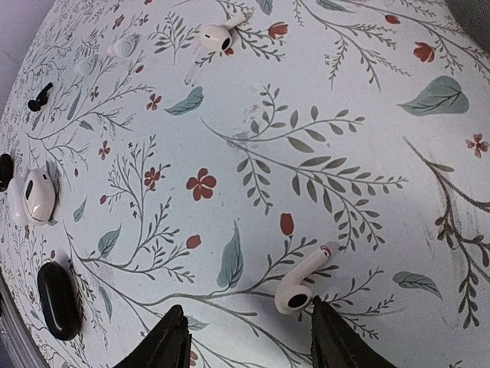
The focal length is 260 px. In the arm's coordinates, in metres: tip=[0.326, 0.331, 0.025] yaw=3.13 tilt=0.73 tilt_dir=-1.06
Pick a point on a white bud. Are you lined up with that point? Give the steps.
White bud: at (292, 286)
Spot straight below the gripper: (265, 304)
Offset right in the picture: about 0.015 m
Offset up in the picture: about 0.011 m
Picture right, in the arm's axes = (cos(yaw), sin(yaw)) = (cos(3.13), sin(3.13)) = (-1.000, 0.012)
Picture up, in the arm's axes = (-sin(yaw), cos(yaw)) = (-0.012, -1.000)
Move = offset right * picture right + offset up * picture up = 0.015 * (-1.000, 0.012) + 0.011 * (-0.012, -1.000) = (-0.015, -0.011) m
New position = tip + move = (0.326, 0.331) + (-0.015, -0.011) = (0.311, 0.320) m
Length of the move = sqrt((-0.015)^2 + (-0.011)^2) = 0.019 m
Lined up (within 0.02 m)? 0.019 < 0.02, so yes
